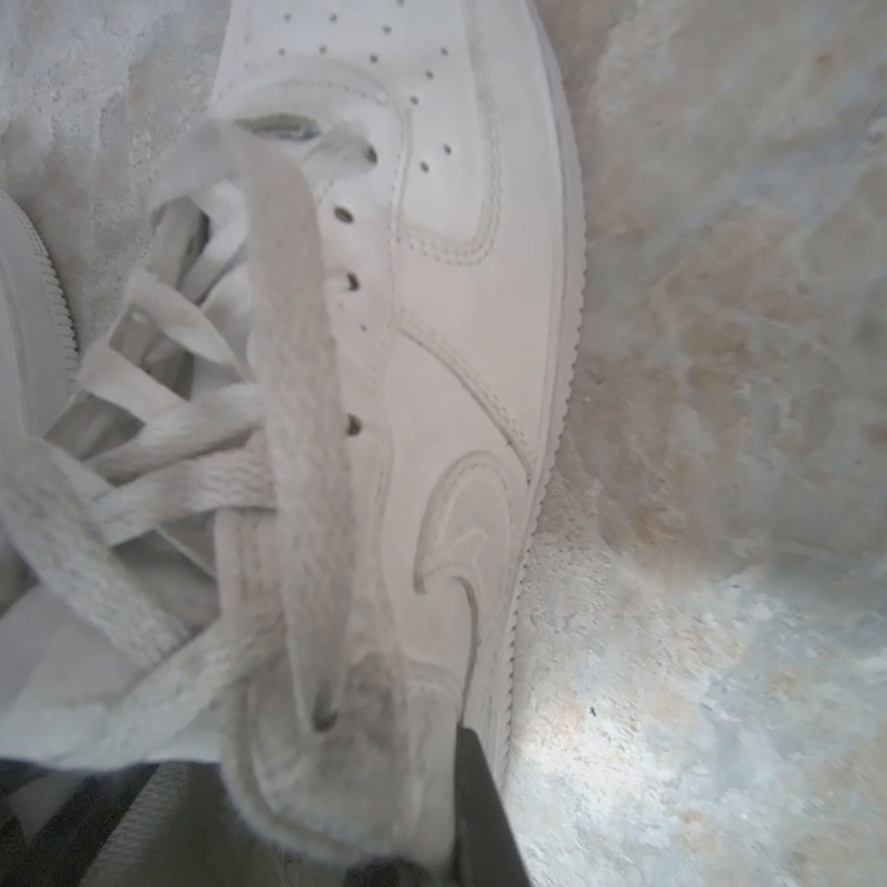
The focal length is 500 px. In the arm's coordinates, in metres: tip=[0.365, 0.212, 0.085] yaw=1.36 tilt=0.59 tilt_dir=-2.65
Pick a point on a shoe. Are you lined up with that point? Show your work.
Shoe: at (403, 312)
Going straight down, the gripper lands at: (523, 632)
Error right in the picture ≈ -0.005 m
Error up in the picture ≈ 0.077 m
Picture right, in the arm's axes = (cos(yaw), sin(yaw)) = (cos(1.36), sin(1.36)) = (0.209, 0.978)
Picture up, in the arm's axes = (-sin(yaw), cos(yaw)) = (-0.978, 0.209)
Move = error right · picture right + error up · picture up = -0.005 · (0.209, 0.978) + 0.077 · (-0.978, 0.209) = (-0.076, 0.011) m
Goal = tip + move = (0.365, 0.212) + (-0.076, 0.011) = (0.289, 0.223) m
Distance to move = √((-0.076)² + 0.011²) = 0.077 m
Lined up (within 0.02 m)? 0.077 ≥ 0.02, so no
